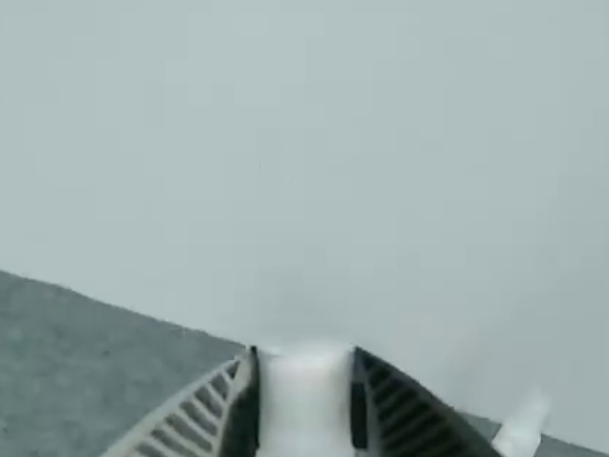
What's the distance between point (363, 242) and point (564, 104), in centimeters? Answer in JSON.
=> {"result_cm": 16.4}
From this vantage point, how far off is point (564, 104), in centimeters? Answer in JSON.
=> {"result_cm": 42.3}
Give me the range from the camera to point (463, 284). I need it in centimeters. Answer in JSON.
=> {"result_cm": 48.7}
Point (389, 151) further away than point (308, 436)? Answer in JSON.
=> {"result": true}
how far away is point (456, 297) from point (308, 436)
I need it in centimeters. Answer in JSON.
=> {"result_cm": 37.9}
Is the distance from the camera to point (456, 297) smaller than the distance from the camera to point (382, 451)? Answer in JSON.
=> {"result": false}
